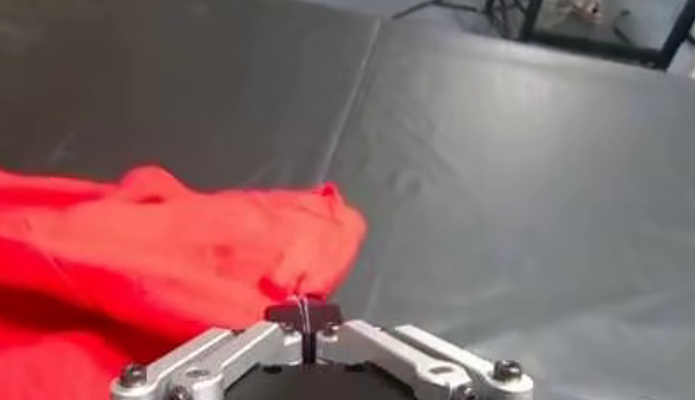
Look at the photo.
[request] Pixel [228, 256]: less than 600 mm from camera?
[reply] yes
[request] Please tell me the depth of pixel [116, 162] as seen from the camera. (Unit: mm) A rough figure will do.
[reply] Somewhere near 351 mm.
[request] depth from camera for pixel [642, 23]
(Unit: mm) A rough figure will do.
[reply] Approximately 2593 mm.
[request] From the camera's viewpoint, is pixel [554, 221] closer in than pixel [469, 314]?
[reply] no
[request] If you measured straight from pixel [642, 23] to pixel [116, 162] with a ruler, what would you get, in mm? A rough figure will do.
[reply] I'd say 2753 mm.
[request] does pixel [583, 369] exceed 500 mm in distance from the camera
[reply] no
